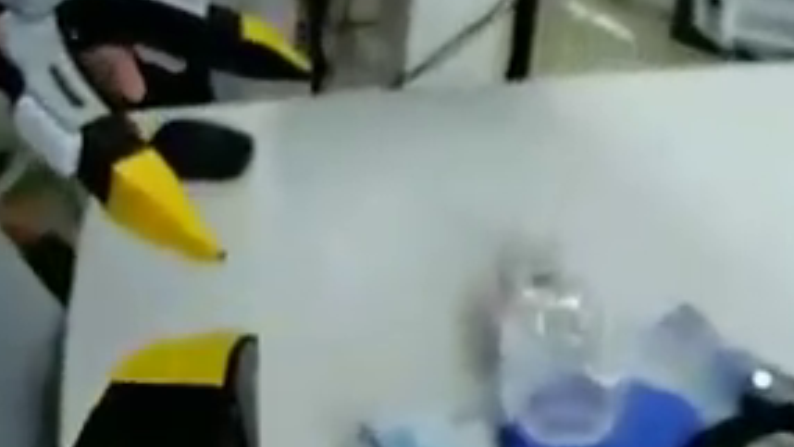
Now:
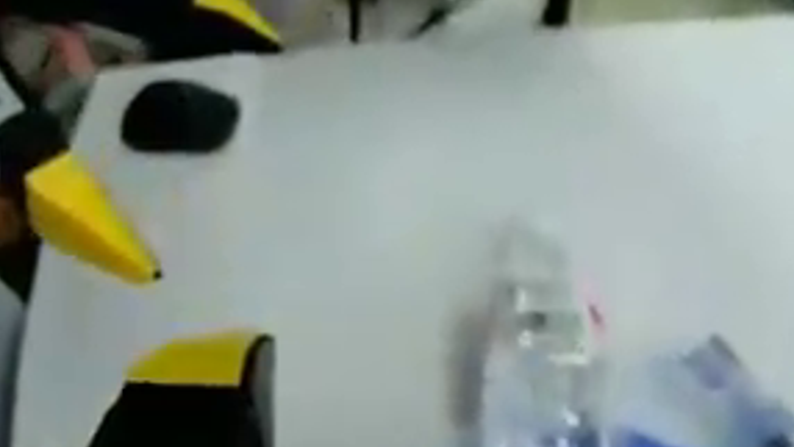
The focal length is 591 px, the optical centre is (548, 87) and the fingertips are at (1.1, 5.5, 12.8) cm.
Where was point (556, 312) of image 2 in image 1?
[562, 274]
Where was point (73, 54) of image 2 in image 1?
[126, 75]
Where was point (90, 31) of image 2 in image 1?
[146, 55]
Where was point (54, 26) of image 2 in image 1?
[114, 48]
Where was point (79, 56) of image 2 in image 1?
[131, 78]
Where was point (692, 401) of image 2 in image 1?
[672, 353]
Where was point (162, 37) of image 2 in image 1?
[209, 64]
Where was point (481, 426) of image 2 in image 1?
[500, 378]
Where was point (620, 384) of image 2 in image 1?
[612, 344]
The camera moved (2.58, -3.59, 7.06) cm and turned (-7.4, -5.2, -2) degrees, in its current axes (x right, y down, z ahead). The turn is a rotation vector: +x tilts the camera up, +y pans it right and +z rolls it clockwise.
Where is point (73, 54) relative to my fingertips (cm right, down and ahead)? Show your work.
In image 1: (126, 75)
Lens distortion: too large to triangulate
Depth by eye: about 19.7 cm
Right of the camera: about -20.9 cm
Down from the camera: about -1.5 cm
From the fingertips = (right, down, depth) - fingertips = (-20.9, -1.5, 19.7) - (1.1, 5.5, 12.8) = (-22.0, -7.0, 6.9) cm
Between the fingers? no
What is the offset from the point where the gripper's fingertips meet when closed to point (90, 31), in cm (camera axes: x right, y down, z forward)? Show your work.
In image 1: (146, 55)
Lens distortion: too large to triangulate
Depth by eye: about 19.8 cm
Right of the camera: about -19.8 cm
Down from the camera: about -2.4 cm
From the fingertips = (right, down, depth) - fingertips = (-19.8, -2.4, 19.8) - (1.1, 5.5, 12.8) = (-20.9, -7.9, 7.0) cm
Between the fingers? no
